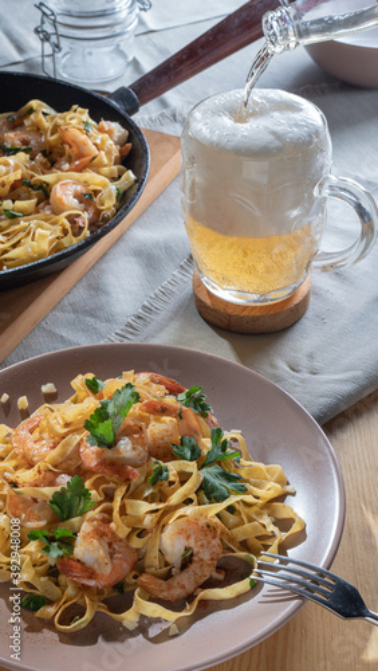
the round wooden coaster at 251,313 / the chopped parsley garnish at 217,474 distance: 23.6 centimeters.
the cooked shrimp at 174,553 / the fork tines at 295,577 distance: 7.5 centimeters.
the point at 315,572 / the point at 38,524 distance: 17.6 centimeters.
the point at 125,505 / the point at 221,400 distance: 14.7 centimeters.
